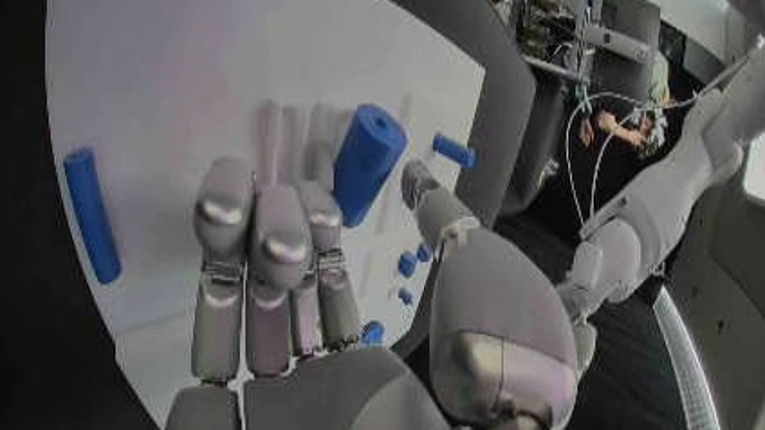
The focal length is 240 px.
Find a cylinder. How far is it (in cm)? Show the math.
Pixel: (368, 159)
Opposite edges: (338, 154), (387, 178)
Size in the image = √((387 - 338)² + (178 - 154)²) = 55 px
Real size ≈ 3.2 cm
Depth = focal length × real size / size in the image = 240 × 3.2 / 55 = 14.0 cm
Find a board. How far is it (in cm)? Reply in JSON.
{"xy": [192, 29], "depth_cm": 8.1}
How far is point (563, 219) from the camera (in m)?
2.39
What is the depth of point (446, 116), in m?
0.24
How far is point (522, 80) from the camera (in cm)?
41.6
